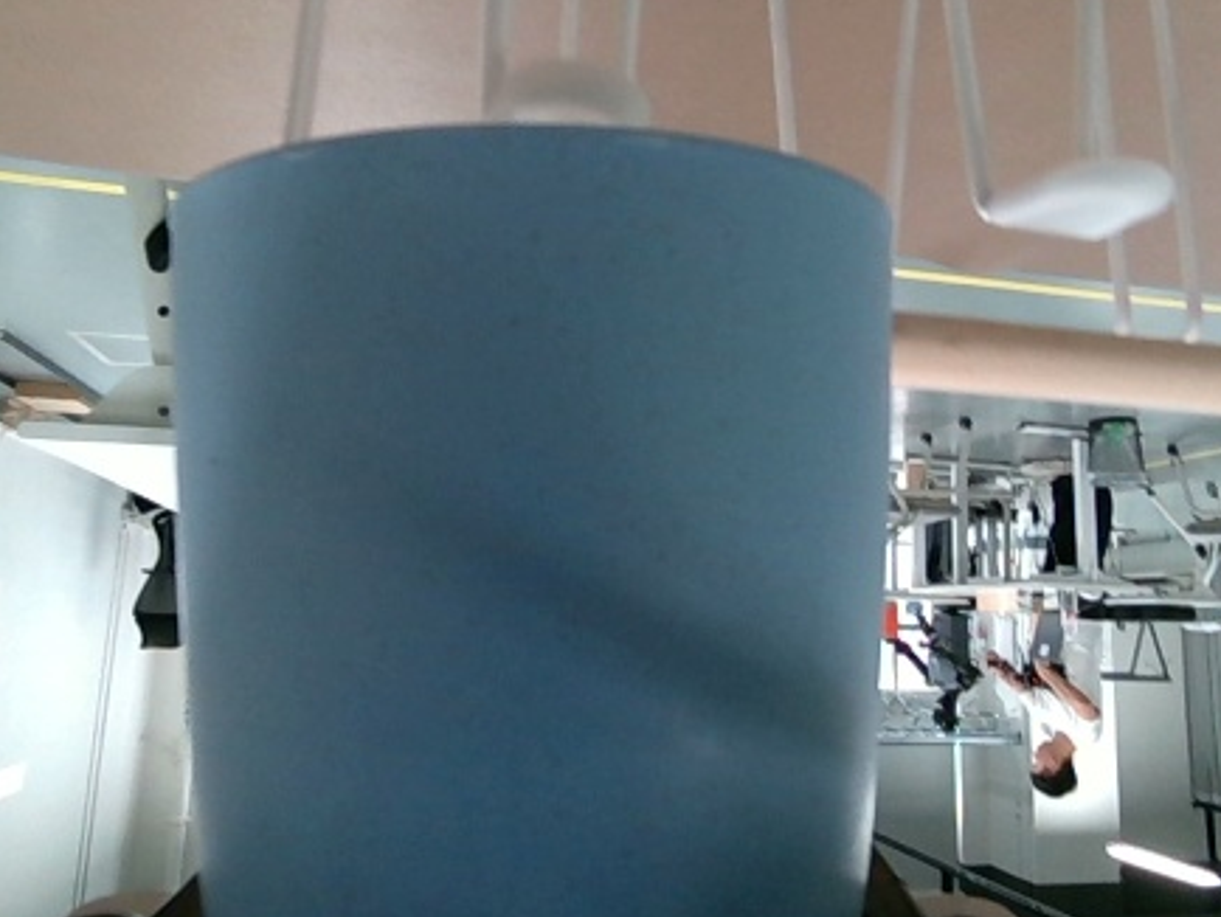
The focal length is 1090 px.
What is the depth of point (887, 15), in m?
0.392
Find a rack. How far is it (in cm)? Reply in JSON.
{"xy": [1053, 201], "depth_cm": 16.3}
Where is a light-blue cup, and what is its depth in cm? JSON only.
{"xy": [541, 586], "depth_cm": 8.6}
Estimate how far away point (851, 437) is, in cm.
10.0
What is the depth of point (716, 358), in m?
0.089
